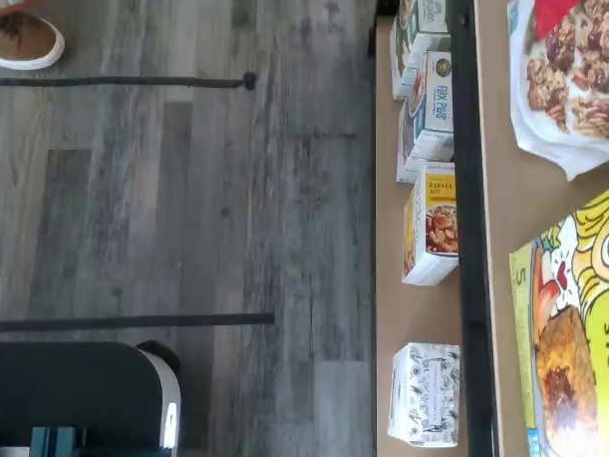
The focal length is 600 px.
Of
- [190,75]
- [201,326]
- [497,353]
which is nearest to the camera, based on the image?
[497,353]

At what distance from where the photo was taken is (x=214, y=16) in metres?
1.236

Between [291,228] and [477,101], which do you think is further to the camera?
[291,228]

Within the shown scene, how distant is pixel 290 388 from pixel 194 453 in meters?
0.184

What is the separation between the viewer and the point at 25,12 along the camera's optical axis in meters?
1.221

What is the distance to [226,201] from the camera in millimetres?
1112

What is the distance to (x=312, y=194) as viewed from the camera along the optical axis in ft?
3.653

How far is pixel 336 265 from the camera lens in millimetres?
1070

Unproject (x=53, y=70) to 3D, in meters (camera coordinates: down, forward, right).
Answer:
(-0.310, 1.206, -0.494)

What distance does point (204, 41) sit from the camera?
1219mm

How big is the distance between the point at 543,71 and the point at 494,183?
6.4 centimetres

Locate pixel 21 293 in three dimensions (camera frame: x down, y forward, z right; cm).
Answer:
(11.5, 106.7, -49.6)

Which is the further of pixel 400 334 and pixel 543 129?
pixel 400 334

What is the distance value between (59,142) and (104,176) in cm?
11.4

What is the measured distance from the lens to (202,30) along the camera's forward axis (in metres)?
1.227

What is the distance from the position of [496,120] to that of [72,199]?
3.084ft

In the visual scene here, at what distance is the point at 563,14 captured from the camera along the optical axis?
0.293 m

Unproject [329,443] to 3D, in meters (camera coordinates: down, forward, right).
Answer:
(0.351, 0.979, 0.041)

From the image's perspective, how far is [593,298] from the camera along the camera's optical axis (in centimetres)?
23.2

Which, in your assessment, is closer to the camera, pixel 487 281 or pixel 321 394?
pixel 487 281

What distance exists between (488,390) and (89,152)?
996 millimetres

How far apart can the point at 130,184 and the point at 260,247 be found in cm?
27.5

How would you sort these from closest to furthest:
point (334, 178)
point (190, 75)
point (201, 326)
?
1. point (201, 326)
2. point (334, 178)
3. point (190, 75)
